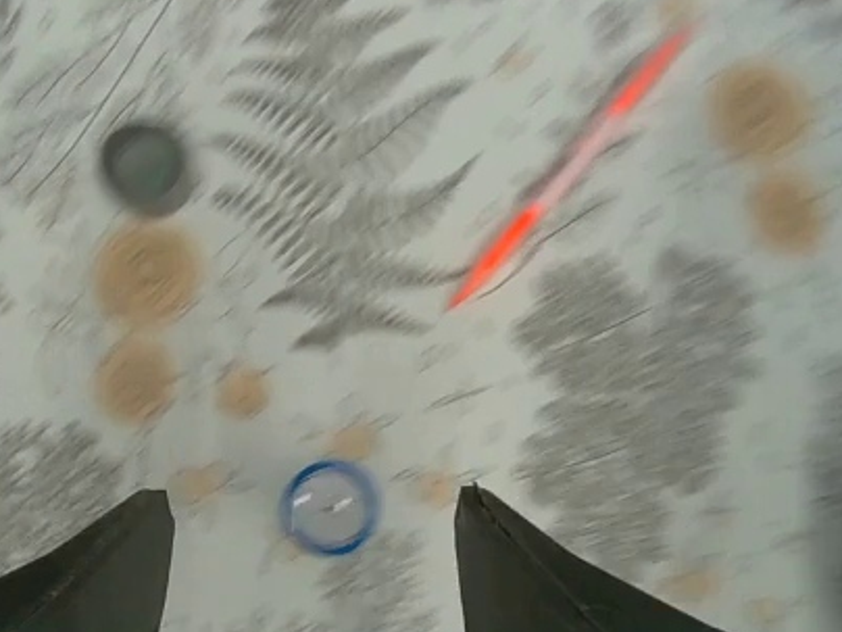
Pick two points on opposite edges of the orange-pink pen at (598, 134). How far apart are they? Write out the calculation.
Actual size ~ 13.8 cm
Edges: (464, 301), (684, 29)
Size in pixels = sqrt((684 - 464)**2 + (301 - 29)**2) = 350 px
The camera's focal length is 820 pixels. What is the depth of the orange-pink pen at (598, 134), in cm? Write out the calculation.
Distance = focal length * actual size / size in pixels = 820 * 13.8 / 350 = 32.3 cm
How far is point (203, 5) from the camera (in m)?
0.314
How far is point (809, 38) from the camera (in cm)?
31.2
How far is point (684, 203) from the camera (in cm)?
30.5
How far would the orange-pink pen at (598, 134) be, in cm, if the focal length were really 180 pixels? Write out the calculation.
Distance = focal length * actual size / size in pixels = 180 * 13.8 / 350 = 7.1 cm
